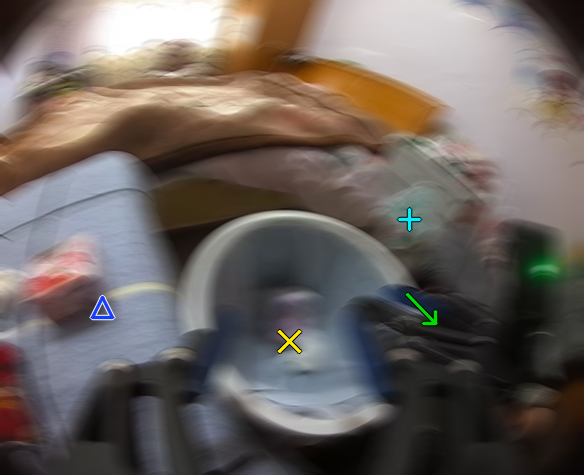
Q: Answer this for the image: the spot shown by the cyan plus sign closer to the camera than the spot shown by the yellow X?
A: no
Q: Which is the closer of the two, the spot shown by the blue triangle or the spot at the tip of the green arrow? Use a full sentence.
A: Between the spot at the tip of the green arrow and the spot shown by the blue triangle, the nearer to the camera turns out to be the spot shown by the blue triangle.
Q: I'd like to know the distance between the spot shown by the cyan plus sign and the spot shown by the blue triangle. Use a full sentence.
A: Taking depth into account, the spot shown by the cyan plus sign and the spot shown by the blue triangle are 83.7 cm apart.
